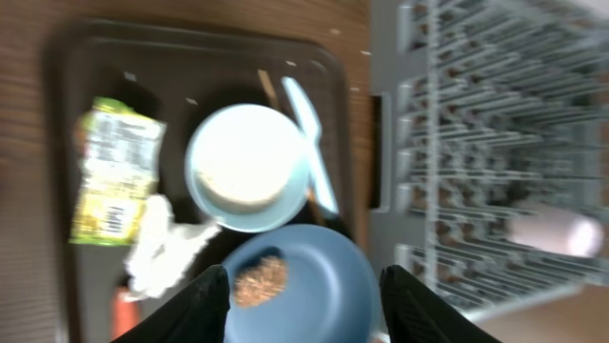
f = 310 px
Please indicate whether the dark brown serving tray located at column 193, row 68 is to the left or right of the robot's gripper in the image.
left

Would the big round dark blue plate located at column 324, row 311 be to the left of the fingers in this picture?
no

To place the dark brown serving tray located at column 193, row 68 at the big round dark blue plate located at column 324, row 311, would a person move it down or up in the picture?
down

